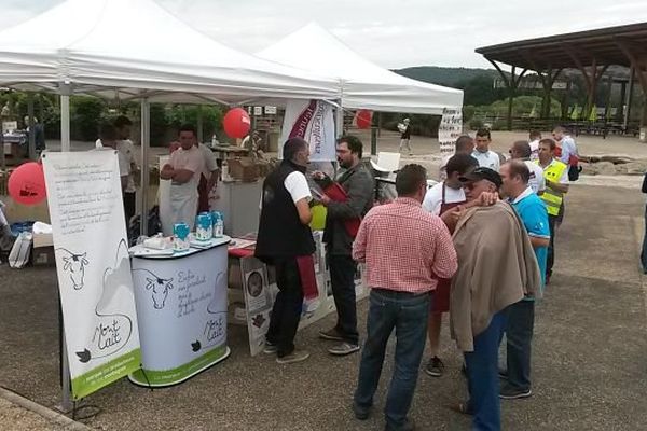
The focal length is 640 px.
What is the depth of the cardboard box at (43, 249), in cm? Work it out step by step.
Edge pixels: (42, 233), (42, 265)
Real size ≈ 34.3 cm
Size in the image = 265 − 233 = 32 px
Depth = focal length × real size / size in the image = 640 × 34.3 / 32 = 686.0 cm
